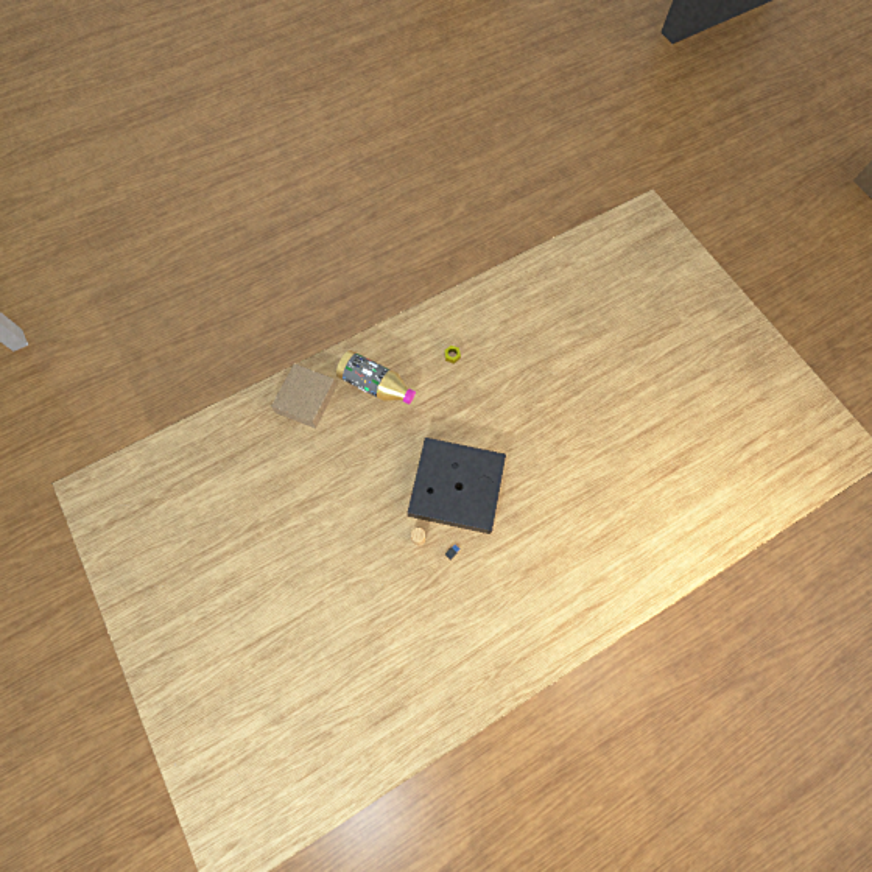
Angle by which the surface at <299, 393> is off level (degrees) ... 0 deg
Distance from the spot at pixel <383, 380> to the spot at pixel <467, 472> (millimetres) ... 248 mm
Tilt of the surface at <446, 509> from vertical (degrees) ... 90 deg
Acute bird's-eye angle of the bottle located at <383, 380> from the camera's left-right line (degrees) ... 28 deg
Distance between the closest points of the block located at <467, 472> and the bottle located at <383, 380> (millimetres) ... 80 mm
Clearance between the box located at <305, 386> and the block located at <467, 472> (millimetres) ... 218 mm
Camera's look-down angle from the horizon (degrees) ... 70 deg
